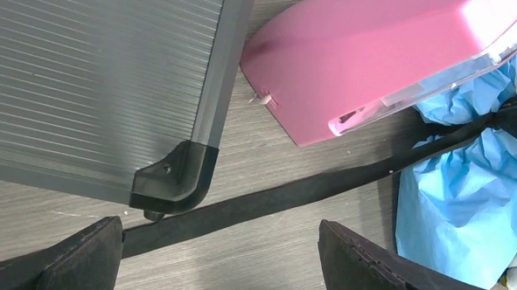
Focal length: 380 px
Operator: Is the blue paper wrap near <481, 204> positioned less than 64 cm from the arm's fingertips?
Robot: Yes
